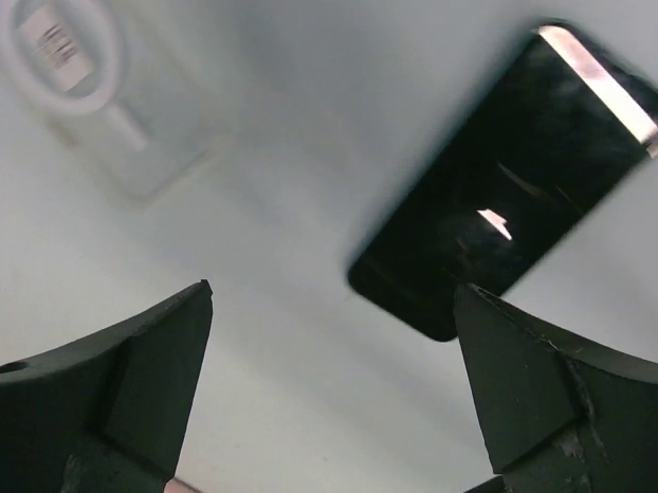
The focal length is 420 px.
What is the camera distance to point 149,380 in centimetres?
10.1

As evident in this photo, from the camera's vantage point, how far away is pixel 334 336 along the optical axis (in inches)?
9.28

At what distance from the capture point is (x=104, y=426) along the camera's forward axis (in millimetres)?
82

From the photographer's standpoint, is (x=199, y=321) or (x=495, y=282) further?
(x=495, y=282)

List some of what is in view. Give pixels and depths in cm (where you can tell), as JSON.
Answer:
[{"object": "clear phone case", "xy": [99, 85]}, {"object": "bare dark phone", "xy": [513, 181], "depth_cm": 17.3}]

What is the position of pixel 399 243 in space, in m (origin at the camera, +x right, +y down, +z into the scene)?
(0.033, -0.001, 0.195)

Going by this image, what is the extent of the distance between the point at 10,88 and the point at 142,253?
99mm

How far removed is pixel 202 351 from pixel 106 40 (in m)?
0.14

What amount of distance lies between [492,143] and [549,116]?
0.02 m

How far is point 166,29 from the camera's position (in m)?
0.17

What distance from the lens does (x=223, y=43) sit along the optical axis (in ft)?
0.57

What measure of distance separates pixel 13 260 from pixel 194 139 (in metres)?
0.15

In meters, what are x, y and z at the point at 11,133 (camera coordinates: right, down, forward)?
(-0.162, -0.057, 0.211)

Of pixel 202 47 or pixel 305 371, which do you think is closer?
pixel 202 47

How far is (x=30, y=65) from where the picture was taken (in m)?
0.19

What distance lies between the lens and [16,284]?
0.854ft

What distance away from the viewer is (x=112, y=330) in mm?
102

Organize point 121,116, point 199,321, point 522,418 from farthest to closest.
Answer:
point 121,116 → point 199,321 → point 522,418
